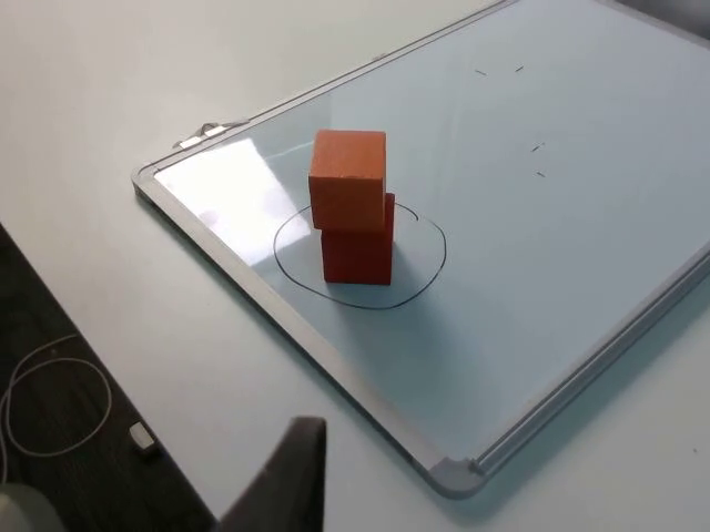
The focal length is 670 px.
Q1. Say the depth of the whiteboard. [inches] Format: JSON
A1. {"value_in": 25.1}

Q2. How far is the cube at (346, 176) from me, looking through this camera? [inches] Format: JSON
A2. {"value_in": 17.0}

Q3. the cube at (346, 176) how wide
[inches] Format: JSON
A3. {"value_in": 1.9}

